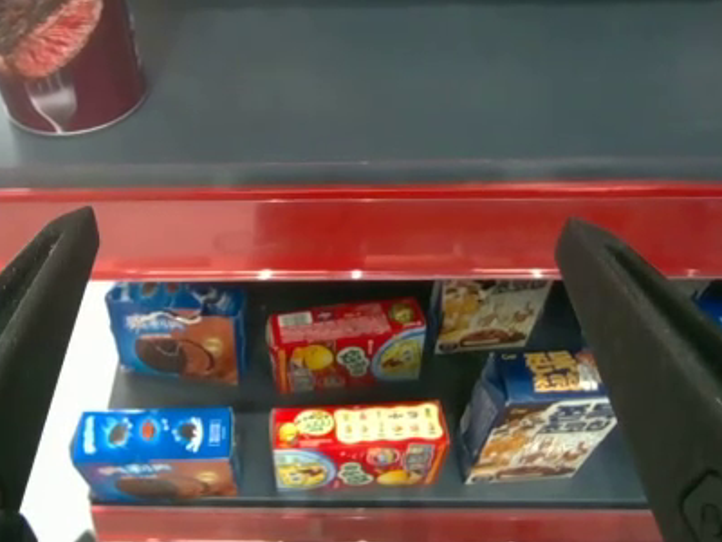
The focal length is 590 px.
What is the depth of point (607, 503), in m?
0.513
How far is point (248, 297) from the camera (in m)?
0.599
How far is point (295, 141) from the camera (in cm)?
24.3
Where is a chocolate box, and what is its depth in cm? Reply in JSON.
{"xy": [154, 456], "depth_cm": 46.4}
